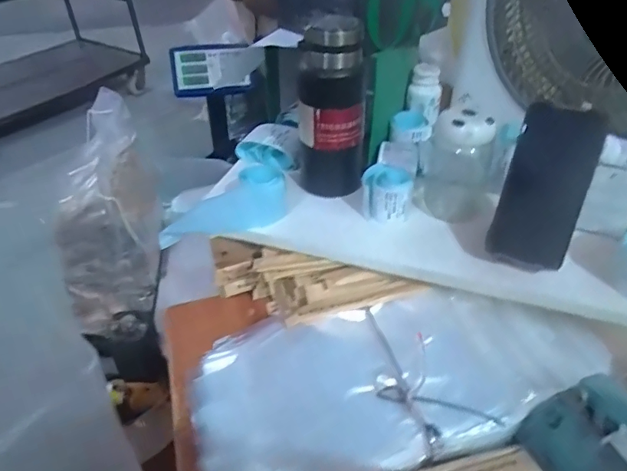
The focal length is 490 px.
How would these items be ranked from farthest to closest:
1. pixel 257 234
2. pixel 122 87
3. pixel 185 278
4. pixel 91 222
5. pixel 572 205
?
pixel 122 87 → pixel 185 278 → pixel 91 222 → pixel 257 234 → pixel 572 205

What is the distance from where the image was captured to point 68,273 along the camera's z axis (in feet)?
3.12

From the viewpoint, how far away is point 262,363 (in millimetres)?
545

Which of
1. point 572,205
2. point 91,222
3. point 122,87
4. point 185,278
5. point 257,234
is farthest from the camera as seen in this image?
point 122,87

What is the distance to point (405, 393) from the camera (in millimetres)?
493

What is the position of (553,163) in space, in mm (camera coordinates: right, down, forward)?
(240, -72, 492)

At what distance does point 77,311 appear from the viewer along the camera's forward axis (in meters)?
1.03

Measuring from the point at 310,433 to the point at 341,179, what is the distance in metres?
0.32

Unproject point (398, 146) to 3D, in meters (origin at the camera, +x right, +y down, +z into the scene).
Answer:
(0.117, -0.122, 0.680)

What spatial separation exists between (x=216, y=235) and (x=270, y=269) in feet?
0.28

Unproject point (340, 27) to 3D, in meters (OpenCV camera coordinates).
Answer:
(0.029, -0.221, 0.526)

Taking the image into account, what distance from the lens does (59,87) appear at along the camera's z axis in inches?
93.73

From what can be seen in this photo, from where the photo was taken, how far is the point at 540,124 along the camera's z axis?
1.618 ft

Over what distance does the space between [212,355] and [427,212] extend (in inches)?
12.37

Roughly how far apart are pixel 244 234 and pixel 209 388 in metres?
0.18

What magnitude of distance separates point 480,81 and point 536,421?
46.1 centimetres

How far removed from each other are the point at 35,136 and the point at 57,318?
138.6cm

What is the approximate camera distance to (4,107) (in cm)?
207.1

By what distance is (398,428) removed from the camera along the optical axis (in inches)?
18.84

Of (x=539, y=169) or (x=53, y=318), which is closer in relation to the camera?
(x=539, y=169)

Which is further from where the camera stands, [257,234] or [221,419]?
[257,234]

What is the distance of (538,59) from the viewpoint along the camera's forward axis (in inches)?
25.35

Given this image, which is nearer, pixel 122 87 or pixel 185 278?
pixel 185 278
